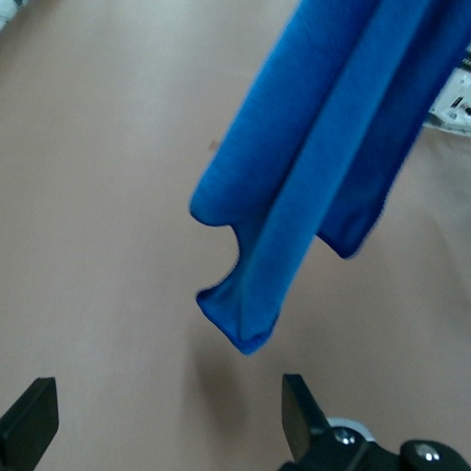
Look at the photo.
How far in the gripper's pointing direction does the blue cloth near (322,134) lie beyond the fingertips? 6 centimeters
left/right + up/down from the gripper axis to the blue cloth near (322,134) 8 centimeters to the right and 12 centimeters up
